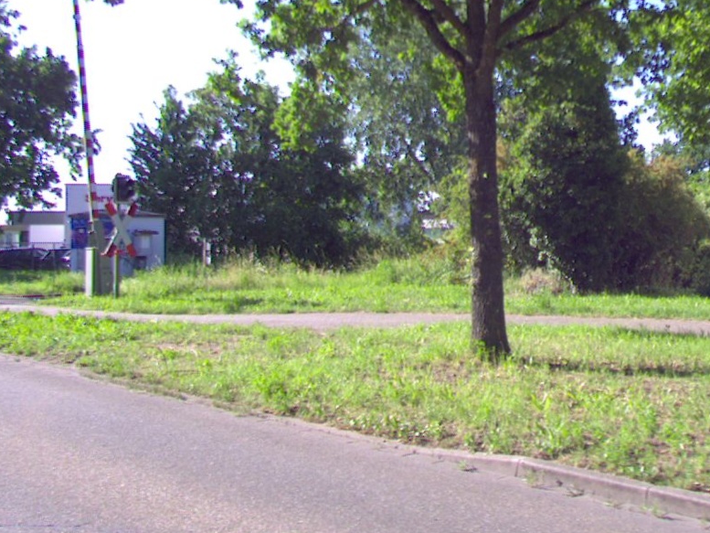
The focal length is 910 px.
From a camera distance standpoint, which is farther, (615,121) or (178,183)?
(178,183)

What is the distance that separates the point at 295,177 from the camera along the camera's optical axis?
1714 inches

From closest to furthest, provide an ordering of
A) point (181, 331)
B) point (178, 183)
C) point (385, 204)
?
point (181, 331), point (178, 183), point (385, 204)

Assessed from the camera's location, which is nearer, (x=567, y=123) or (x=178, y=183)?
(x=567, y=123)

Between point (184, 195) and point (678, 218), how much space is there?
76.1 ft

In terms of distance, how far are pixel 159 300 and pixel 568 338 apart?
1174 centimetres

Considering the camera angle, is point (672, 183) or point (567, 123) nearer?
point (567, 123)

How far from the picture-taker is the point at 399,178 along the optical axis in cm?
4815

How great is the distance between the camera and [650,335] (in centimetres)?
1214

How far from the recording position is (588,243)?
21477 millimetres

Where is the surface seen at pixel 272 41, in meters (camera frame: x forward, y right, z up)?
(11.71, -1.01, 2.77)

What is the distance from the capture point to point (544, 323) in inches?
531

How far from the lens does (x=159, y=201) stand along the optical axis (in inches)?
1668

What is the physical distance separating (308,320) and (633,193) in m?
9.77

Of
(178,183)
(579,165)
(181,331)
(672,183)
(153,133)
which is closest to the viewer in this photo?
(181,331)

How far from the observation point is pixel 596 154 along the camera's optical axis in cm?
2052

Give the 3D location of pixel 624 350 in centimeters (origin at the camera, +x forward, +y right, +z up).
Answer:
(1039, 315, -96)

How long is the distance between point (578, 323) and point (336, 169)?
32829 millimetres

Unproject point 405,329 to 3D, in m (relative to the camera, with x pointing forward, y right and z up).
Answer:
(13.53, 0.77, -0.90)

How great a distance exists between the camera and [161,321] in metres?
16.3

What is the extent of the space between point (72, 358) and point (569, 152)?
1290cm

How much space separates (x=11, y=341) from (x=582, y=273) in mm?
12876

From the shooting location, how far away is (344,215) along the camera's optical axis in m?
47.2
